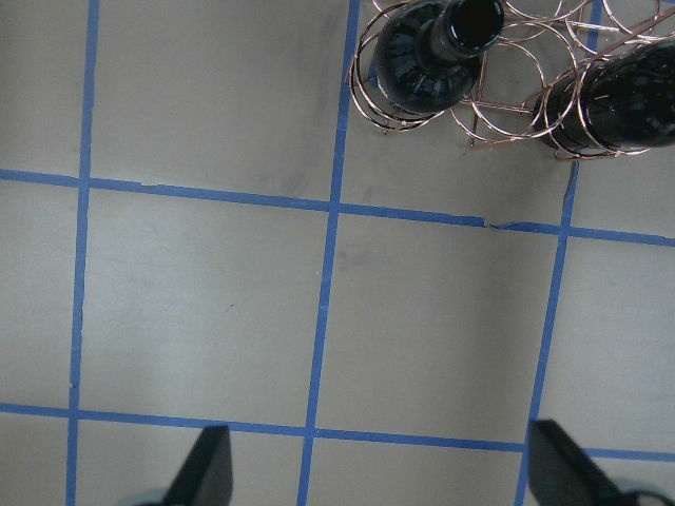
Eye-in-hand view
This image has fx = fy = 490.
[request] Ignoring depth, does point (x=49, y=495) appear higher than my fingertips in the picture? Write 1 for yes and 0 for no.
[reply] 0
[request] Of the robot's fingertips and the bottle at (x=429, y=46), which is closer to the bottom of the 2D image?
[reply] the robot's fingertips
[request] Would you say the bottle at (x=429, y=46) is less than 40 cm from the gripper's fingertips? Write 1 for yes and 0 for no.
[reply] 1
